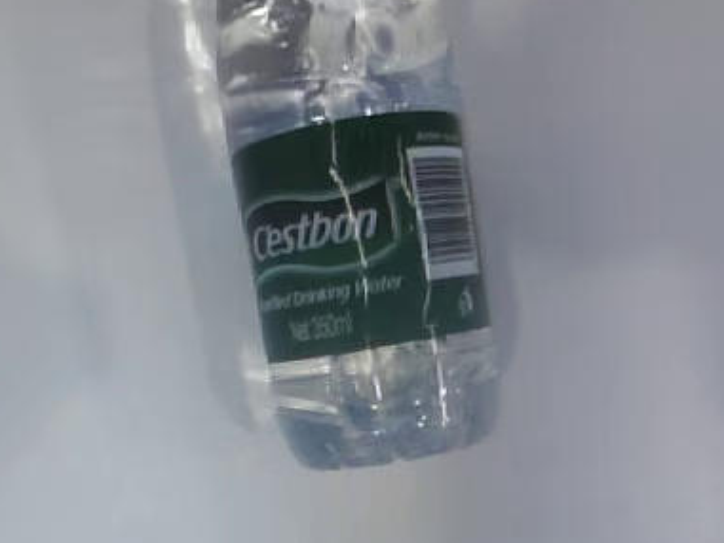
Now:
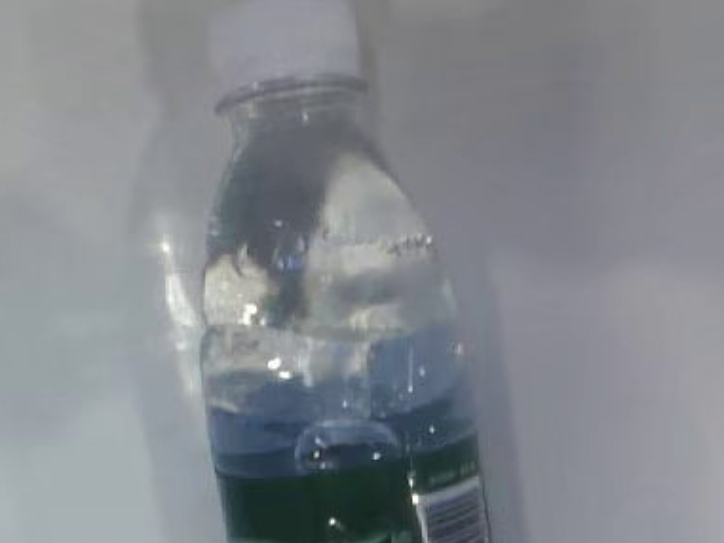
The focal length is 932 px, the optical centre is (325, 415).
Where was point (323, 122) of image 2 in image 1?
out of view
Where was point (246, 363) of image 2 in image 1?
[255, 38]
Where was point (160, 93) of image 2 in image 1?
out of view
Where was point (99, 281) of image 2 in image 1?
[128, 25]
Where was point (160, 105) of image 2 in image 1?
out of view
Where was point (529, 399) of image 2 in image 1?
[507, 134]
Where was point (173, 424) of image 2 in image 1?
[194, 155]
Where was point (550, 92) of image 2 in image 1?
out of view
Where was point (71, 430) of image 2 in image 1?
[104, 159]
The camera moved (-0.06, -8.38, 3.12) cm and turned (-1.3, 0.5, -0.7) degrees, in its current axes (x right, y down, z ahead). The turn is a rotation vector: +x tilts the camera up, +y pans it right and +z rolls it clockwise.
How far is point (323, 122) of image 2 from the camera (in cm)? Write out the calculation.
Same point in image 1: out of view, so can't triangulate
Depth by eye ~ 19.5 cm
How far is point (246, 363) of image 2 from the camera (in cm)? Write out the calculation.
Same point in image 1: (255, 38)
Lens distortion: small
With the camera's turn undone = (255, 38) rotated by (1.3, -0.5, 0.7) degrees = (251, 12)
Shift in y = 12 - 363 = -351 px
Pixels from centre = 12 - 415 = -403 px
Depth = (focal length * move down - pixels from centre * move ahead) / shift = (932 * (-8.38) - (-403) * 3.12) / (-351) = (-7810.16 - (-1257.36)) / (-351) = -6552.8 / (-351) = 18.7 cm
